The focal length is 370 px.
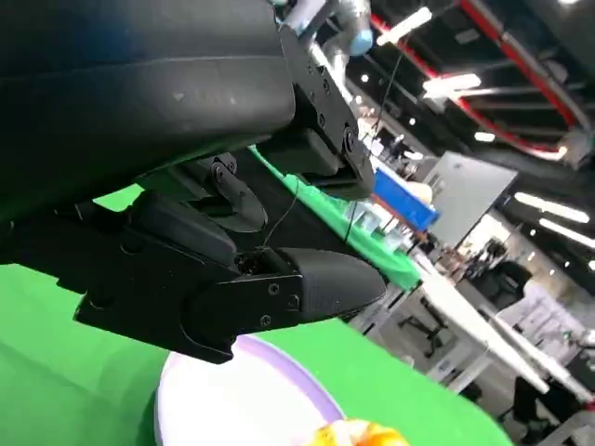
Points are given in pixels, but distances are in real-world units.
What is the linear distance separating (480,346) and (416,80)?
5.192 m

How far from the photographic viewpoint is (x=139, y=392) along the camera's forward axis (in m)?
0.250

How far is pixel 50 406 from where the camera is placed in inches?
8.06

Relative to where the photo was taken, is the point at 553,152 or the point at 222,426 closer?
the point at 222,426

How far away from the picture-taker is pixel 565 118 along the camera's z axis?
162.06 inches

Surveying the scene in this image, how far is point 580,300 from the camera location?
518.8 cm

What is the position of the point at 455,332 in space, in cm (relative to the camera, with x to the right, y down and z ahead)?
(48.6, 34.5, 116.0)

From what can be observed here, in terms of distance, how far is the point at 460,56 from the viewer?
4.867 metres

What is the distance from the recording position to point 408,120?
18.559 ft

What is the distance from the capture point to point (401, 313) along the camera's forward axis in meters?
3.741

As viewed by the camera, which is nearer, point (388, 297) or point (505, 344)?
point (388, 297)

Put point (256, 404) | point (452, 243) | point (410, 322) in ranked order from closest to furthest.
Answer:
point (256, 404) < point (452, 243) < point (410, 322)

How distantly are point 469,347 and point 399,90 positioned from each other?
5094mm

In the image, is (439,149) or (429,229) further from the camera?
(439,149)

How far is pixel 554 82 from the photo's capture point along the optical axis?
12.268 feet

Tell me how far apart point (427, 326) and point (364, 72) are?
12.548ft

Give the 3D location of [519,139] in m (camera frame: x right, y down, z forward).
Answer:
(3.165, -1.241, 5.301)

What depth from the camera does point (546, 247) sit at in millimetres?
5204

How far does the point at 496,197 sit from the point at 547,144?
476.7 cm

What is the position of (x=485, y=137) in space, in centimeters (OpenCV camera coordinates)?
(285.0, -135.1, 566.0)

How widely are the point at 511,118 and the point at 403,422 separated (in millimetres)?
5854

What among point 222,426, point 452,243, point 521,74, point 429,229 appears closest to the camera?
point 222,426

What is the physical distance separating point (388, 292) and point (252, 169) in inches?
20.81
